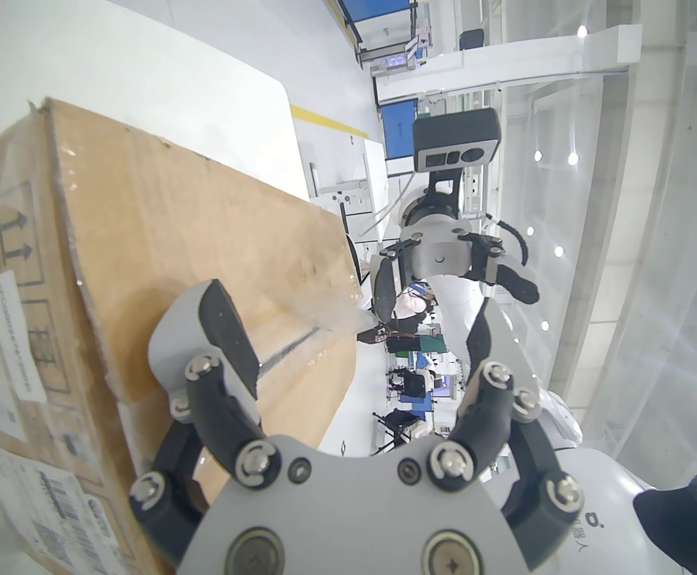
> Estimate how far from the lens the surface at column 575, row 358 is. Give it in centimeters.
601 cm
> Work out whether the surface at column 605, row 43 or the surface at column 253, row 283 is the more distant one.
the surface at column 605, row 43
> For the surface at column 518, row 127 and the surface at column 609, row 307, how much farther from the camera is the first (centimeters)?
124 cm
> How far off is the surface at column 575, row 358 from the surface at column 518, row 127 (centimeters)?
604 cm
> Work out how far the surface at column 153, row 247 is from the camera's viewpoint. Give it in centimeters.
9 cm
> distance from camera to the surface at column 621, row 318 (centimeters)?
532 cm
